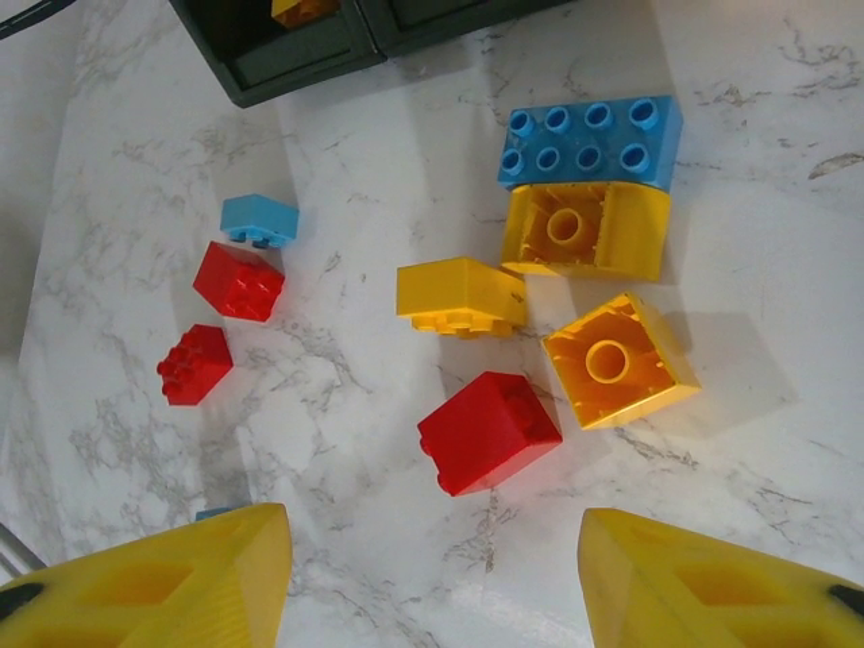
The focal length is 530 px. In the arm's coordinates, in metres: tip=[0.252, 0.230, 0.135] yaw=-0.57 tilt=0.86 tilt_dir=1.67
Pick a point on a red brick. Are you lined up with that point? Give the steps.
Red brick: at (489, 432)
Going straight down, the gripper lands at: (635, 485)
Error right in the picture ≈ -0.040 m
Error up in the picture ≈ 0.018 m
Picture right, in the arm's axes = (cos(yaw), sin(yaw)) = (cos(-0.57), sin(-0.57)) = (0.842, -0.540)
Picture up, in the arm's axes = (-sin(yaw), cos(yaw)) = (0.540, 0.842)
Move = error right × picture right + error up × picture up = -0.040 × (0.842, -0.540) + 0.018 × (0.540, 0.842) = (-0.024, 0.037) m
New position = tip + move = (0.252, 0.230) + (-0.024, 0.037) = (0.228, 0.267) m
Length of the move = √((-0.024)² + 0.037²) = 0.044 m
Lined up (within 0.02 m)? 0.044 ≥ 0.02, so no
